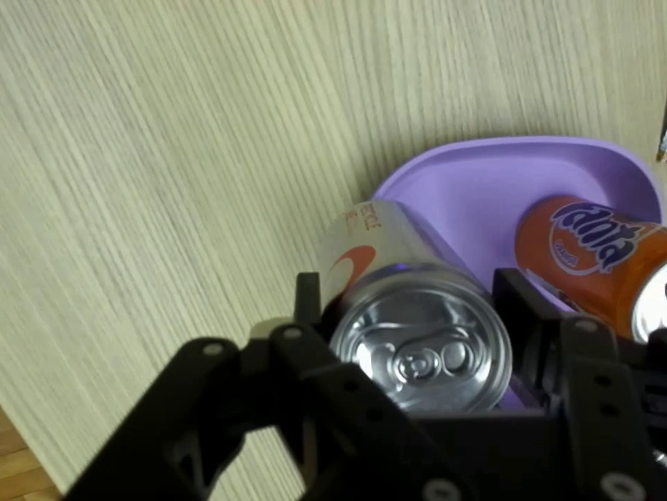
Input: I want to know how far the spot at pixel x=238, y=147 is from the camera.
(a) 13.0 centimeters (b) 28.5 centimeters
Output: b
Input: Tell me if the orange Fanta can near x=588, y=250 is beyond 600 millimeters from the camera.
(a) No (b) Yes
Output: a
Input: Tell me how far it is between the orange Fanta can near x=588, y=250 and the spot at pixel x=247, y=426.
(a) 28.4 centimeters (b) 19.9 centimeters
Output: b
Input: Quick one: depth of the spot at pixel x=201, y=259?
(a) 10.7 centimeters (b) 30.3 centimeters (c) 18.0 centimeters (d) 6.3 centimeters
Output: b
